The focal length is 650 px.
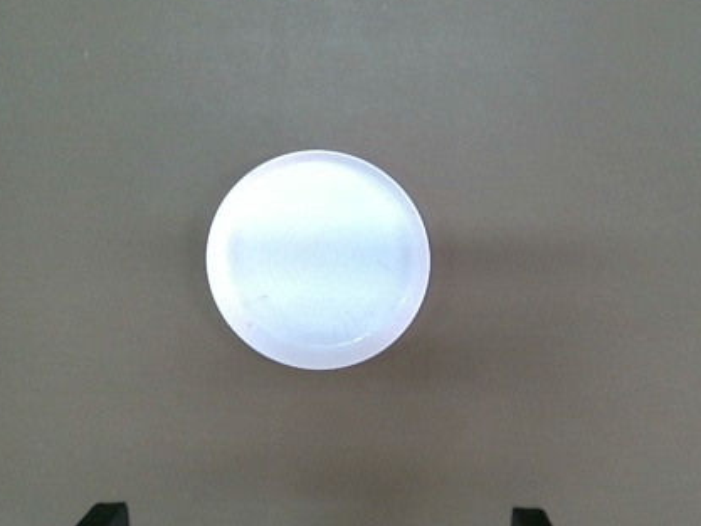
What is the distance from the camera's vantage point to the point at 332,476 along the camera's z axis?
0.597 metres

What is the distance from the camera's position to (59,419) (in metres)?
0.593

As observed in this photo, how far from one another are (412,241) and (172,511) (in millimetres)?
342

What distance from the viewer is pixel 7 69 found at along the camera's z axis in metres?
0.534

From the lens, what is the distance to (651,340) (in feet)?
1.849

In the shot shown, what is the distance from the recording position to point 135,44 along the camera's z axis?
52.8 centimetres

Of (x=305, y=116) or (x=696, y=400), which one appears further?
(x=696, y=400)

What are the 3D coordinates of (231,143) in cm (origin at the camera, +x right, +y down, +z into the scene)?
(-9.8, -9.8, 54.1)

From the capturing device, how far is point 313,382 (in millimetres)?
580

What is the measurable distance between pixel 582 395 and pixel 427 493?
16.8 cm

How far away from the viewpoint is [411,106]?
0.531 metres

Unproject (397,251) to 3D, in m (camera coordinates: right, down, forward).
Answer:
(0.040, -0.010, 0.550)

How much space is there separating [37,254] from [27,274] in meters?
0.021

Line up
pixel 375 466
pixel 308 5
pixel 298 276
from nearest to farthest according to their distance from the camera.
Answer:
1. pixel 308 5
2. pixel 298 276
3. pixel 375 466

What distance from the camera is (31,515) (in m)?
0.613

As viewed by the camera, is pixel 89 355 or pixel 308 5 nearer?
pixel 308 5

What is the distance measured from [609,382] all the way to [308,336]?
0.892 feet

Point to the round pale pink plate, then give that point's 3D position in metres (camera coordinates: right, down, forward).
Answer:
(315, 259), at (-0.030, -0.003, 0.555)
